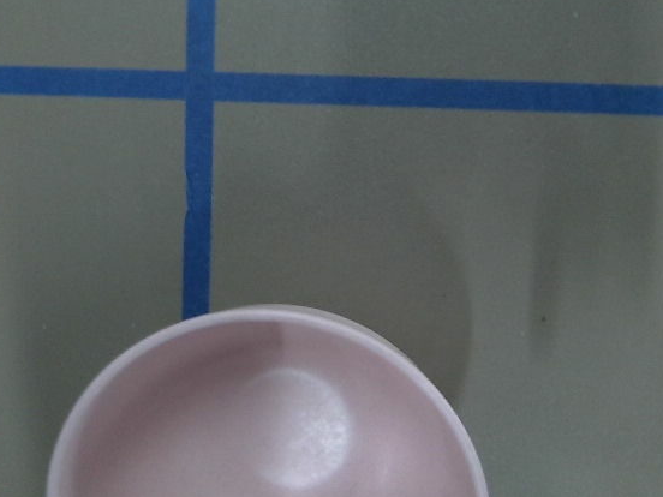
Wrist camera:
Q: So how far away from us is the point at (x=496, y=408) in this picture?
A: 199 millimeters.
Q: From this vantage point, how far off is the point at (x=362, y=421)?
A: 191 millimeters.
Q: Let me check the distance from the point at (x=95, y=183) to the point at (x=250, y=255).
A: 59 millimeters.
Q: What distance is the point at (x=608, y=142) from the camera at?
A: 180 millimeters.
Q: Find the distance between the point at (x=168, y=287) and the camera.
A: 200 millimeters.
